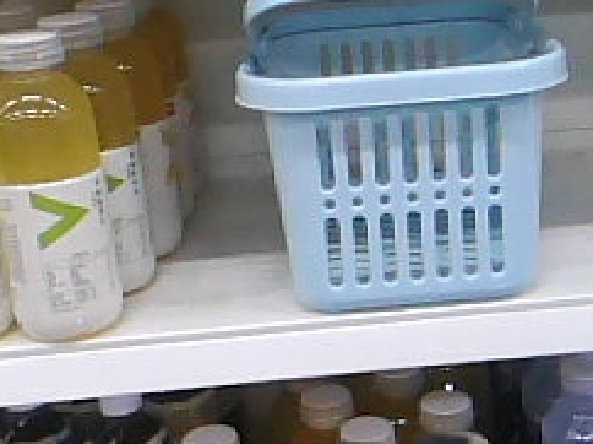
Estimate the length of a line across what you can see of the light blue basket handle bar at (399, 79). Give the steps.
Actual span ≈ 19.1 cm
Endpoints: (235, 91), (565, 67)
Span in pixels = sqrt((565 - 235)^2 + (91 - 67)^2) = 331 px
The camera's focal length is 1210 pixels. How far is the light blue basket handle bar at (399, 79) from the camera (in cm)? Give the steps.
Depth = focal length * actual span / span in pixels = 1210 * 19.1 / 331 = 69.8 cm
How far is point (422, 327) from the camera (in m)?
0.741
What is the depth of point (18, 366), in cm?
72.8
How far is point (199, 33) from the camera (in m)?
1.036
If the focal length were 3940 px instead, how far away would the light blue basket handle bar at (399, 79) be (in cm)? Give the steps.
Depth = focal length * actual span / span in pixels = 3940 * 19.1 / 331 = 227.4 cm
